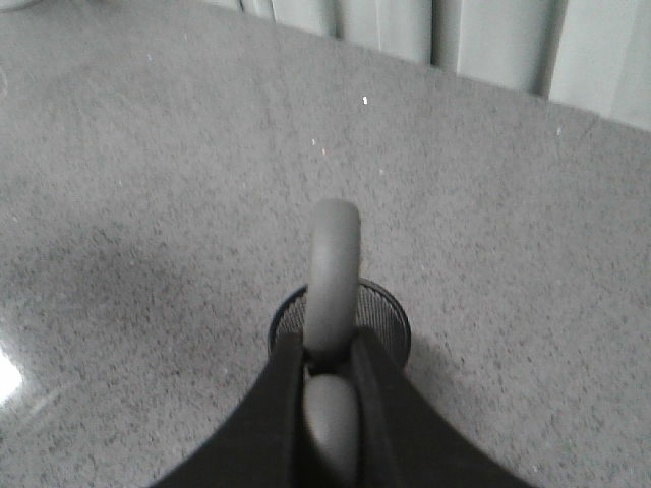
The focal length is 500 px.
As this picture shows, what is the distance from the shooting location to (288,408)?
8.1 cm

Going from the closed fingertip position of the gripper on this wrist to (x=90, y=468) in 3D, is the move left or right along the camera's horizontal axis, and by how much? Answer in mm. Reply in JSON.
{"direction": "left", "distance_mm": 175}

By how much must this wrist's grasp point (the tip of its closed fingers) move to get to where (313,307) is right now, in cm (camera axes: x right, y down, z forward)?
(-0.4, -1.7, -1.5)

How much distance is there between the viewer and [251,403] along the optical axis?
0.272 ft

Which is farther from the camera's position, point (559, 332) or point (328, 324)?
point (559, 332)

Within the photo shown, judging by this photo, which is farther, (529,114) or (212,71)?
(212,71)

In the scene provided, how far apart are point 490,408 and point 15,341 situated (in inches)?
15.85

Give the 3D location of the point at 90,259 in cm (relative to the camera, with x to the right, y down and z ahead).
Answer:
(-23.6, 2.6, 49.6)

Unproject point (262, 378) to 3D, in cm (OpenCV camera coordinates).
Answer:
(-1.2, 2.6, 9.0)

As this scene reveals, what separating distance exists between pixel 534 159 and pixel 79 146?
0.529 meters

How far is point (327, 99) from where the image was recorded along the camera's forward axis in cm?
62.9

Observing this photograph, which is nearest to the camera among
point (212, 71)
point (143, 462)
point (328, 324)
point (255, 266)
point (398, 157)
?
point (328, 324)

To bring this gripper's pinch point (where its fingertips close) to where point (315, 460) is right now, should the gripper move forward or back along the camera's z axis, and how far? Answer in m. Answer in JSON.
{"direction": "back", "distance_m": 0.034}

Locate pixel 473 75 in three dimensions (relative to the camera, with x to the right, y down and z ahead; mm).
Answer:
(181, -198, 630)

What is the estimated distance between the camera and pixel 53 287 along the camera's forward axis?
479 mm

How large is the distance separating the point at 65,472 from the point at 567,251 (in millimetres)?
438

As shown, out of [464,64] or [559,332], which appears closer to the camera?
[559,332]

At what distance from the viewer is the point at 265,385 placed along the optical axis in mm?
88

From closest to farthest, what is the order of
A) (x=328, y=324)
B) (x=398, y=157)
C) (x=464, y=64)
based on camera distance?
(x=328, y=324), (x=398, y=157), (x=464, y=64)

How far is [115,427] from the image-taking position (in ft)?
1.257

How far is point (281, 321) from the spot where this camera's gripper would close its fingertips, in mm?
212

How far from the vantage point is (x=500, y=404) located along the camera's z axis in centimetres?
36.5

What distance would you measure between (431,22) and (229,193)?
1.114 ft

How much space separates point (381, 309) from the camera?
33.3cm

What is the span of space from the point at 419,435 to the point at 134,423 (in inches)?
14.58

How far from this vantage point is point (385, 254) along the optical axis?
46.1cm

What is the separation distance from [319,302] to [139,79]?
69.8cm
